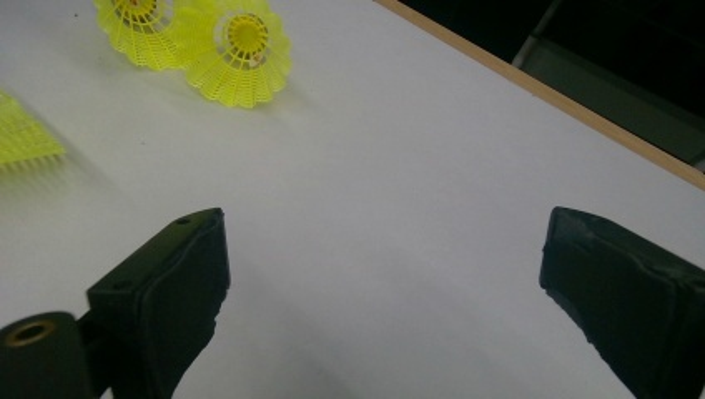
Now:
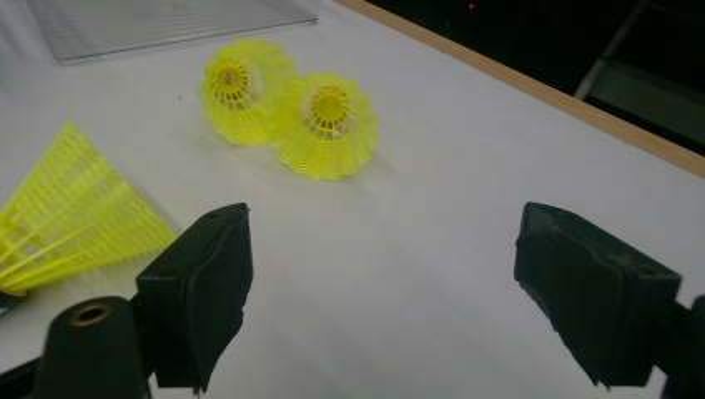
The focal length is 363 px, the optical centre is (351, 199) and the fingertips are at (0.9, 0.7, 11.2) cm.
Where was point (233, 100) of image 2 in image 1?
[140, 23]
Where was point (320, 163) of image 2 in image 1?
[234, 91]
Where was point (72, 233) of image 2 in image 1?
out of view
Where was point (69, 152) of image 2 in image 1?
out of view
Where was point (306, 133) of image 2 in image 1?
[221, 61]
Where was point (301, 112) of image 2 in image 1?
[215, 37]
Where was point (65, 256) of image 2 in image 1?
out of view
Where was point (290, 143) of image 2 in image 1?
[201, 69]
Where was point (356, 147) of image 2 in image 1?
[272, 76]
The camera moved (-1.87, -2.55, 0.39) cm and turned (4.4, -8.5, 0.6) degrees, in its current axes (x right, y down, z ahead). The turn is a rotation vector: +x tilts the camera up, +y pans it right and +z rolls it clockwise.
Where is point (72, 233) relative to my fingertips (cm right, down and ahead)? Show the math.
Same point in image 1: out of view, so can't triangulate
Depth by eye: about 13.4 cm
Right of the camera = (x - centre x) * depth / focal length = (72 - 351) * 13.4 / 363 = -10.3 cm
Down from the camera = (y - centre y) * depth / focal length = (233 - 199) * 13.4 / 363 = 1.3 cm
Offset = (right, down, depth) - fingertips = (-10.3, 1.3, 13.4) - (0.9, 0.7, 11.2) = (-11.2, 0.6, 2.2) cm
Is that point where the fingertips would close? no
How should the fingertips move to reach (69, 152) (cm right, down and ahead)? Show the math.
Same point in image 1: out of view, so can't triangulate
Depth by eye: about 13.2 cm
Right of the camera = (x - centre x) * depth / focal length = (69 - 351) * 13.2 / 363 = -10.3 cm
Down from the camera = (y - centre y) * depth / focal length = (152 - 199) * 13.2 / 363 = -1.7 cm
Offset = (right, down, depth) - fingertips = (-10.3, -1.7, 13.2) - (0.9, 0.7, 11.2) = (-11.2, -2.4, 2.0) cm
Is that point where the fingertips would close? no
